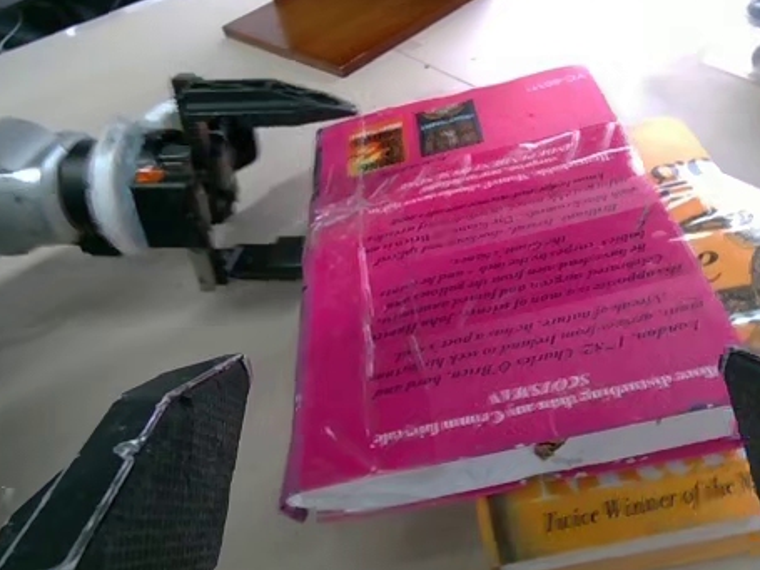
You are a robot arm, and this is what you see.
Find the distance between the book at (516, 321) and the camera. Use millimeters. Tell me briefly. The book at (516, 321) has a depth from the camera of 224 mm.
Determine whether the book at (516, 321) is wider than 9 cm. Yes
